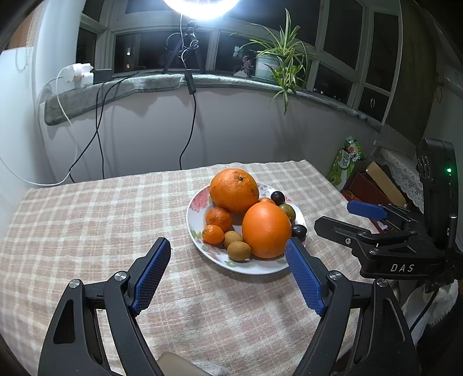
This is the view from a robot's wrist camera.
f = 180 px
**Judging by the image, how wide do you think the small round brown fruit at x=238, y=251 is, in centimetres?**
About 2.7 centimetres.

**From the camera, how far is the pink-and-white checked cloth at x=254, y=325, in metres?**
About 0.157 metres.

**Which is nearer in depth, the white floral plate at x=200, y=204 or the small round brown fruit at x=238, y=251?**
The small round brown fruit.

